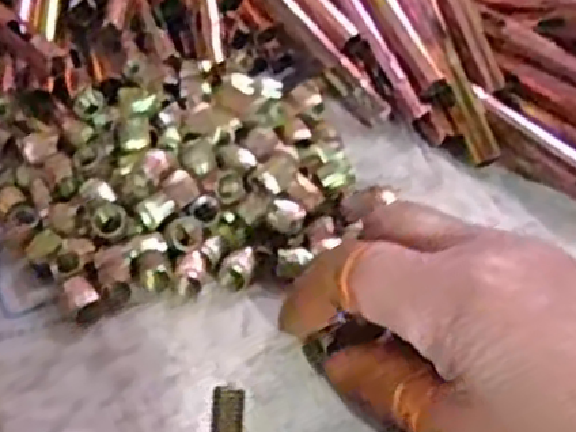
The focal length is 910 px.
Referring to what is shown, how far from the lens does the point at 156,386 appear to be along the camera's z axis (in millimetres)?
299

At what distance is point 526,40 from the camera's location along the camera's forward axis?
420 mm

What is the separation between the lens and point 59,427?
282 millimetres

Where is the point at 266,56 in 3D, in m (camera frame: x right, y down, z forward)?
(-0.010, -0.070, 0.412)

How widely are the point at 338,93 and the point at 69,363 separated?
0.169 metres

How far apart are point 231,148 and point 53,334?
100mm

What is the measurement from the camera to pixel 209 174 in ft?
1.125

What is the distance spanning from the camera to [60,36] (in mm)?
385

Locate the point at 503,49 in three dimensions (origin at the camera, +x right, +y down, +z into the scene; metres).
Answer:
(0.089, -0.070, 0.422)

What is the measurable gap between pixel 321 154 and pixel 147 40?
90 mm

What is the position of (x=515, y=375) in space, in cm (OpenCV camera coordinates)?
(5.9, 4.3, 25.5)

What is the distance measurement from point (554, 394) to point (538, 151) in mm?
163

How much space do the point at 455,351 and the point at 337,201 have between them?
4.36 inches

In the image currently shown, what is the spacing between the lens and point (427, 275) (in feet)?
0.876

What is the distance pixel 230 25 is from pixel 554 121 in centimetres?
13.9

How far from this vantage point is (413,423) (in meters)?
0.276

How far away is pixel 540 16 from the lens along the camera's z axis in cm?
42.5

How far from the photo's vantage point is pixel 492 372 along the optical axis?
0.255 meters
